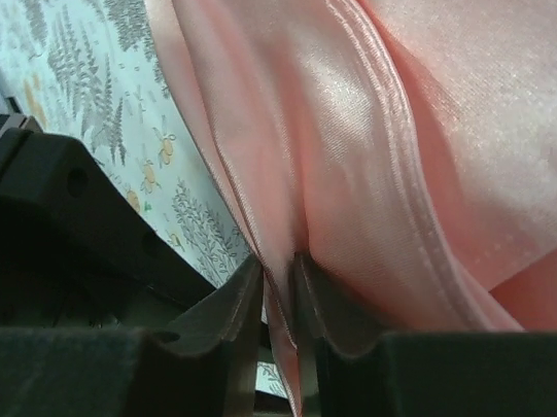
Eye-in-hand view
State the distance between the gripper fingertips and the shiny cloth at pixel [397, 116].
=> roughly 7.4 centimetres
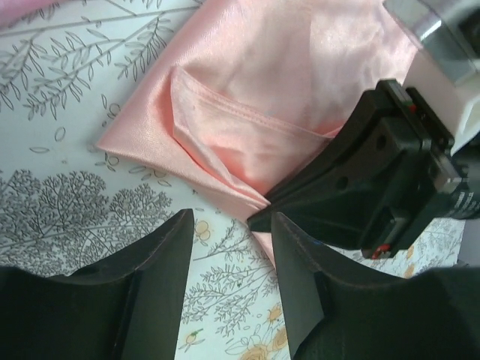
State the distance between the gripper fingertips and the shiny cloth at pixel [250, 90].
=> roughly 9.7 centimetres
